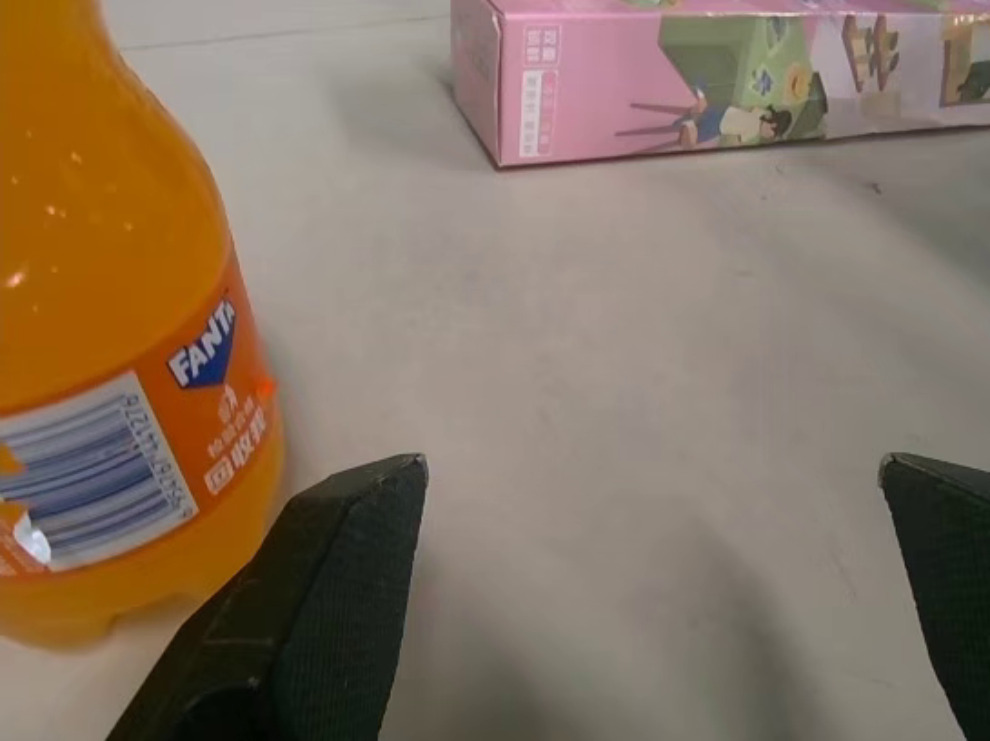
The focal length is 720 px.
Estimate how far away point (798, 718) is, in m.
0.125
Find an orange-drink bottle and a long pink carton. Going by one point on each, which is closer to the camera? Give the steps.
Orange-drink bottle: at (142, 433), depth ≈ 10.0 cm
Long pink carton: at (564, 77), depth ≈ 23.4 cm
Depths: 10.0 < 23.4
Answer: orange-drink bottle
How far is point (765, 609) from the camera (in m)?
0.140
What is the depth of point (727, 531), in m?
0.153
